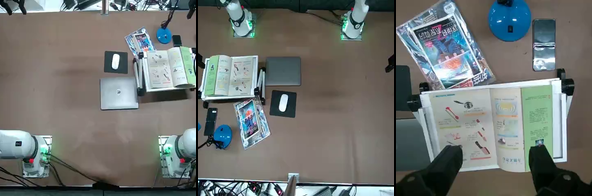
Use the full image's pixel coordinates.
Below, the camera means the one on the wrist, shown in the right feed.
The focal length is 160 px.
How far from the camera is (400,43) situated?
1.816ft

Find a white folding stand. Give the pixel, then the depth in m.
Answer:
(560,122), 0.452 m

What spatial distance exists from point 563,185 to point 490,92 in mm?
362

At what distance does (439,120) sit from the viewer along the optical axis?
464 millimetres

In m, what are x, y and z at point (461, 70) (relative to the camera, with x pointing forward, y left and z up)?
(0.541, 0.108, 0.094)

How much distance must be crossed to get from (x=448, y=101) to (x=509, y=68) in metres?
0.23

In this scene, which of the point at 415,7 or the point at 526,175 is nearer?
the point at 415,7

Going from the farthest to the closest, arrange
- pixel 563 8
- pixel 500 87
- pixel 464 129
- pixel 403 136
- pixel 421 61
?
pixel 403 136
pixel 421 61
pixel 563 8
pixel 464 129
pixel 500 87

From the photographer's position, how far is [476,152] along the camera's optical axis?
478 millimetres

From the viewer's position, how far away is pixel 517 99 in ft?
1.32

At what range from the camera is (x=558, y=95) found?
436 mm

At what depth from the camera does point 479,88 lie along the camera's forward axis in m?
0.44

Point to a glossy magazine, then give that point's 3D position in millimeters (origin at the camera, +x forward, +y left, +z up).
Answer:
(443, 43), at (520, 159, 176)

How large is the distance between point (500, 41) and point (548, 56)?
0.17 meters

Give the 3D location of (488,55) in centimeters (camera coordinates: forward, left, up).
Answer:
(54.4, 1.8, 14.4)

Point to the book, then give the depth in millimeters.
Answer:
[497, 122], 440 millimeters

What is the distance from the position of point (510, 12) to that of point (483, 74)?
22.2 cm

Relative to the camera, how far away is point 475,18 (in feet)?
1.71

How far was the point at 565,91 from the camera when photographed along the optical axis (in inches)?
16.63

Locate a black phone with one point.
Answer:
[544,43]

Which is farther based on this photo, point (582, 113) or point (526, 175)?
point (526, 175)
